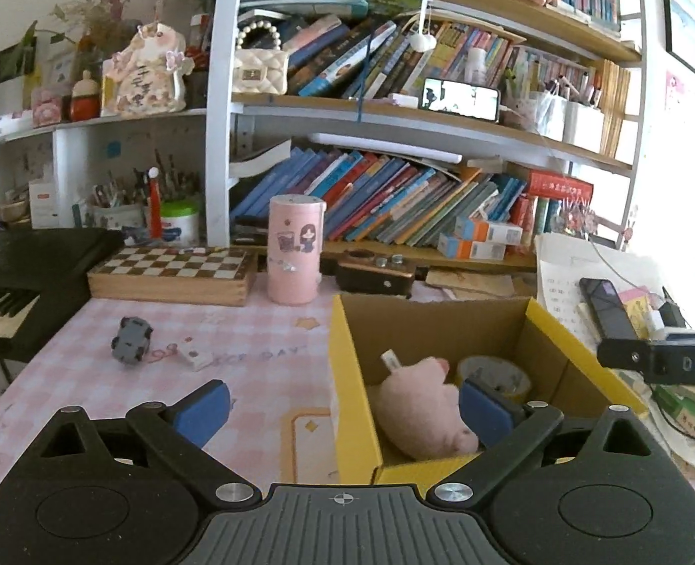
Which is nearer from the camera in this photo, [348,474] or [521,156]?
[348,474]

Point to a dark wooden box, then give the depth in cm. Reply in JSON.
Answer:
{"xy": [374, 273], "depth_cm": 61.5}

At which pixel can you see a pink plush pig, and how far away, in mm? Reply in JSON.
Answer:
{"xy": [419, 413], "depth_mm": 299}

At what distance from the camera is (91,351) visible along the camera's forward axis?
1.325 feet

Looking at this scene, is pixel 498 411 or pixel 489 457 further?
pixel 498 411

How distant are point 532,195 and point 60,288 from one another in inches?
38.42

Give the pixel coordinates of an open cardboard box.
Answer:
(347, 373)

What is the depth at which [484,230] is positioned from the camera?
74.1cm

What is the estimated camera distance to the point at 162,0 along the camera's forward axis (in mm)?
598

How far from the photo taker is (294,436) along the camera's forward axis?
1.100 ft

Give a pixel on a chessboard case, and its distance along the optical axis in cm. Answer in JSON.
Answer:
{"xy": [172, 268], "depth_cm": 55.8}

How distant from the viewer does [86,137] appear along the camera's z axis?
0.710m

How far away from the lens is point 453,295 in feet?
2.182

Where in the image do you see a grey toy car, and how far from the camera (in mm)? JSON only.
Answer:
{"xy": [130, 341], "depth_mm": 379}

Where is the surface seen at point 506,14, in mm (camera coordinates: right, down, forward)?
(338, -574, 596)

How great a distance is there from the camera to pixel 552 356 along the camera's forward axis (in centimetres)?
35.1

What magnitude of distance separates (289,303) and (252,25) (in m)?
0.501

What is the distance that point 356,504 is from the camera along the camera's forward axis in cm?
5.6

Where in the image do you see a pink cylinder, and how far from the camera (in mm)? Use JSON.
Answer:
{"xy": [294, 248], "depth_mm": 545}

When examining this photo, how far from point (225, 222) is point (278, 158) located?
0.153 m

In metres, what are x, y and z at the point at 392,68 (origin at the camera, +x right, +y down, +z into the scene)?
(0.089, -0.423, 0.650)

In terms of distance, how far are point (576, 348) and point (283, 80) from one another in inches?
23.42

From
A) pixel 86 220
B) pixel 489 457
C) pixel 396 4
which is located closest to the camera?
pixel 489 457
